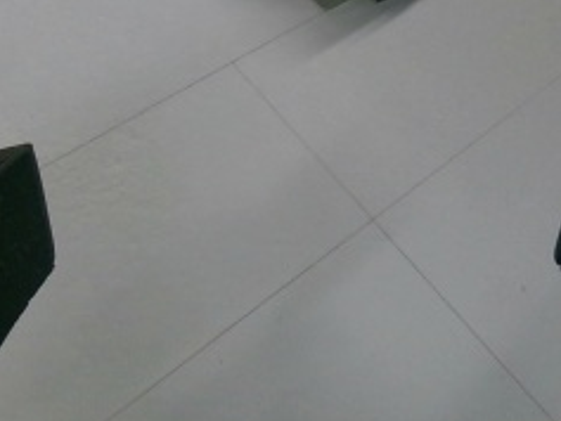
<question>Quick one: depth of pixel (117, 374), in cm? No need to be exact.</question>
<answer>Its depth is about 17 cm.</answer>
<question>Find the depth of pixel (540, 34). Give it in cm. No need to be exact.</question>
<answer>Around 25 cm.</answer>
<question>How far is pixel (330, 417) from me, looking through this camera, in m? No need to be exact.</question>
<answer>The camera is 0.17 m from pixel (330, 417).</answer>
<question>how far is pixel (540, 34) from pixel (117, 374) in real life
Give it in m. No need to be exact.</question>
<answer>Approximately 0.24 m.</answer>
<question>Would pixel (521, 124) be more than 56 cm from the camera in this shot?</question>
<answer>Nope</answer>
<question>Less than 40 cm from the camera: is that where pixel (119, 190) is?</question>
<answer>Yep</answer>
